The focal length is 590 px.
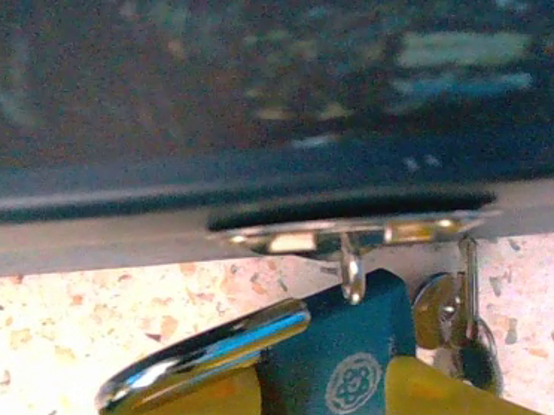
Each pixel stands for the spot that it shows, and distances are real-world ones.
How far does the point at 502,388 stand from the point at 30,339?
86 mm

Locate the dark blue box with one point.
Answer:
(285, 9)

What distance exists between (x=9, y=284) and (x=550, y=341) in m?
0.101

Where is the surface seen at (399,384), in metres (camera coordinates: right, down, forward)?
(0.017, 0.025, 0.082)

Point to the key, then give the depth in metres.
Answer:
(451, 329), 0.103 metres

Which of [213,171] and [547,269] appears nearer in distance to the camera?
[213,171]

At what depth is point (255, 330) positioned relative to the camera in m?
0.080

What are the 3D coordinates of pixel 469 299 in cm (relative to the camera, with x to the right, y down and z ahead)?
(3.4, 1.6, 10.3)

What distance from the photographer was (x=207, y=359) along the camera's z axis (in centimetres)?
7.8

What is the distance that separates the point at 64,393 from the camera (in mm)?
110

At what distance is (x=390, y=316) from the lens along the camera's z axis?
9.5 cm

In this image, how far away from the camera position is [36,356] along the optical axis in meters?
0.111

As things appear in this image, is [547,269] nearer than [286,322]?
No

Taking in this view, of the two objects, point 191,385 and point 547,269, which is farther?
point 547,269

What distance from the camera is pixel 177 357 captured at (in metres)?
0.077

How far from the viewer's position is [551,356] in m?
0.103

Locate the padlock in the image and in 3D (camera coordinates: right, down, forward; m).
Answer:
(343,374), at (0.010, 0.026, 0.091)

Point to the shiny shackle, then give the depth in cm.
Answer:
(204, 354), 7.8 cm

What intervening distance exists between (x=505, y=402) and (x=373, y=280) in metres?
0.029

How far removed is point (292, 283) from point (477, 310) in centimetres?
3.4

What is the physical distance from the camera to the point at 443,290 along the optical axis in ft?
0.341
